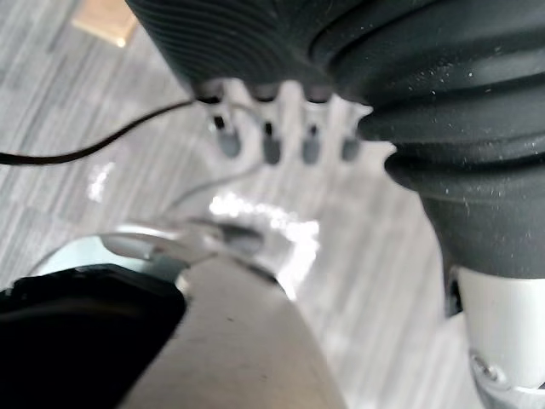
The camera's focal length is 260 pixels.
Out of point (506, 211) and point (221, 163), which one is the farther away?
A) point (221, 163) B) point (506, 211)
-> A) point (221, 163)
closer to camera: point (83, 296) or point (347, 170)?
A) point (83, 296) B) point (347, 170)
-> A) point (83, 296)
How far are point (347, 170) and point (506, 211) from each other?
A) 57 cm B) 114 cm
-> A) 57 cm
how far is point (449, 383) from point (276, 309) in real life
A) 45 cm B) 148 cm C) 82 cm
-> C) 82 cm
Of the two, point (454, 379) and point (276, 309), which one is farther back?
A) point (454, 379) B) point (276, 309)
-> A) point (454, 379)
